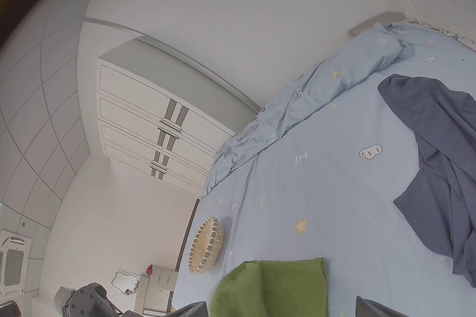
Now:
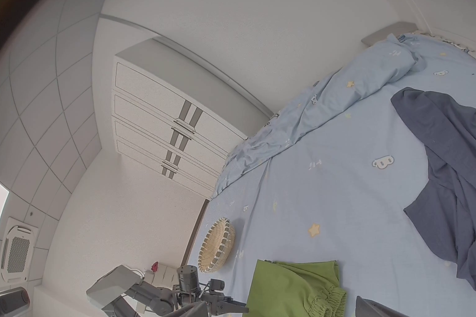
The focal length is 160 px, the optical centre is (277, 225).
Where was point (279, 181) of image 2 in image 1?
[266, 177]
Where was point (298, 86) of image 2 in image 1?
[285, 80]
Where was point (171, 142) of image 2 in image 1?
[159, 143]
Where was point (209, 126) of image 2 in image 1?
[196, 124]
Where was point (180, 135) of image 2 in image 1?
[167, 134]
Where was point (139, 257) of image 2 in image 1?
[133, 261]
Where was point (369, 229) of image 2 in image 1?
[357, 223]
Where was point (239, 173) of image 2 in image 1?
[227, 171]
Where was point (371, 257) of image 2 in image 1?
[360, 253]
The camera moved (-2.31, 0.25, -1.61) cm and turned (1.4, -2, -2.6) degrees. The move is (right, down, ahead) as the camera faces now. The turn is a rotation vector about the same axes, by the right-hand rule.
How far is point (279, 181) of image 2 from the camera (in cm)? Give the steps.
In image 1: (266, 177)
Lens distortion: small
With the camera's turn undone = (266, 177) rotated by (-1.4, 2, 2.6) degrees = (274, 181)
Parallax in x = 274 - 279 = -5 px, too small to triangulate
Depth by eye ≈ 63.1 cm
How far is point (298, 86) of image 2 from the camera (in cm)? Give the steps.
In image 1: (285, 80)
Lens distortion: too large to triangulate
Depth by eye ≈ 124.2 cm
